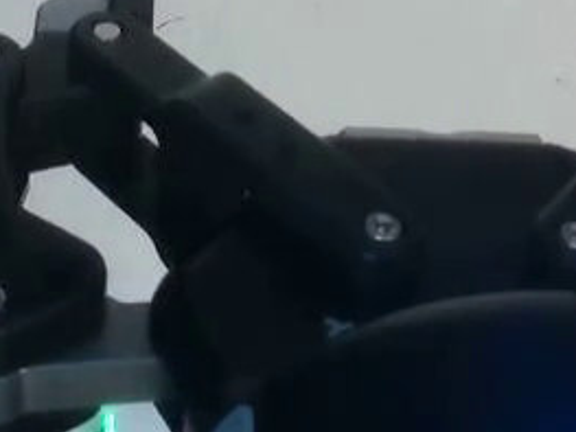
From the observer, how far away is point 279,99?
0.733m

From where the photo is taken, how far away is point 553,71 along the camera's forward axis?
2.449 ft

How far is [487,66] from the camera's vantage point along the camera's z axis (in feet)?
2.418

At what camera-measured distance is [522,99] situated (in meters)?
0.758

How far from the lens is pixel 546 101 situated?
762mm

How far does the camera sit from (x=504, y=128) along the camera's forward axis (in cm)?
77.3
